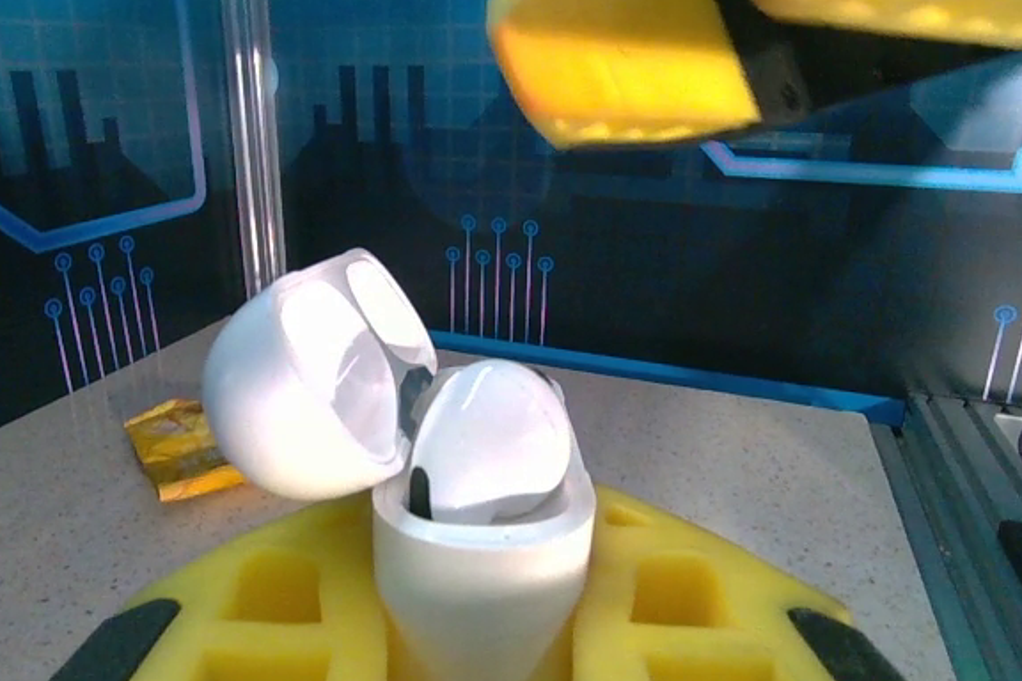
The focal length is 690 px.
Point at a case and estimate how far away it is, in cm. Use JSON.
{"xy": [481, 563], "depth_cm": 5.6}
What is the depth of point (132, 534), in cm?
45.6
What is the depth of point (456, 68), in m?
0.74
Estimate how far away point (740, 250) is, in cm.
67.9
